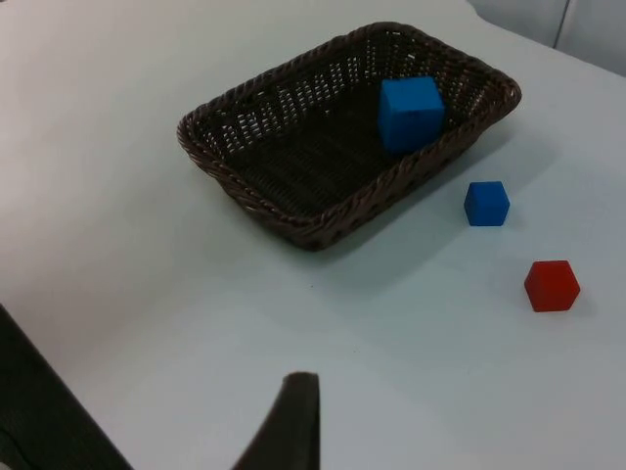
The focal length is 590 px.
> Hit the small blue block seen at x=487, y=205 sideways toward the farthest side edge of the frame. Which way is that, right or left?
Left.
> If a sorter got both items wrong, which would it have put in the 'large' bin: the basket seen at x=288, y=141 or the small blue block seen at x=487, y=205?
The small blue block.
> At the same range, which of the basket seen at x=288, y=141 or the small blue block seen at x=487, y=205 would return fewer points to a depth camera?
The small blue block.
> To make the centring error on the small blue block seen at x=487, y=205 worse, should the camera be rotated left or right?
Left.
